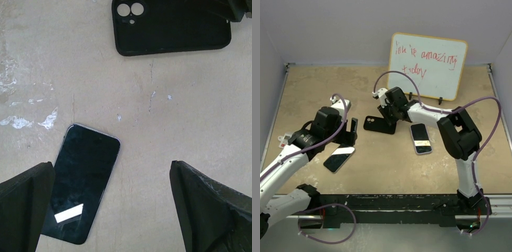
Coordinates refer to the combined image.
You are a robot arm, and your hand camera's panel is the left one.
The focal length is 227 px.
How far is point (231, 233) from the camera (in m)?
0.07
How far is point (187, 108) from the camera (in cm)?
29.8
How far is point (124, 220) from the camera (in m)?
0.29
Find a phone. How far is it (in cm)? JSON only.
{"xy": [82, 181], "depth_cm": 27.9}
